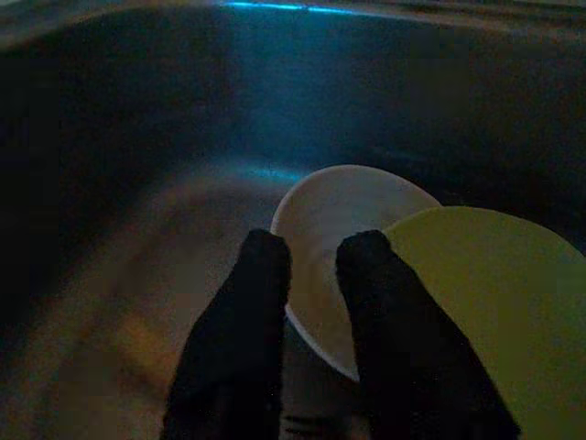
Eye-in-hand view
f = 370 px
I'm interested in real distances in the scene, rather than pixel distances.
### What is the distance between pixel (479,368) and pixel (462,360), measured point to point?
0.3 centimeters.

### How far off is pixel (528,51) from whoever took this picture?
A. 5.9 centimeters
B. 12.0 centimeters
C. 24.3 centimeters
C. 24.3 centimeters

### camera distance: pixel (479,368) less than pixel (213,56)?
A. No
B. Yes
B. Yes

